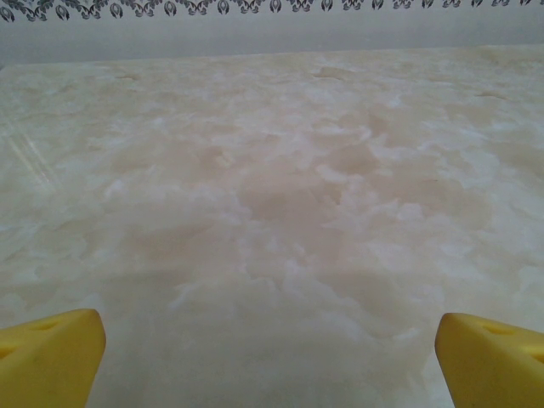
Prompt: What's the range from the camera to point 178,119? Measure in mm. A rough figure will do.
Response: 302 mm

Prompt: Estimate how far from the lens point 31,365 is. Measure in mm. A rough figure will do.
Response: 68 mm

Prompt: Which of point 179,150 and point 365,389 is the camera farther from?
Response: point 179,150

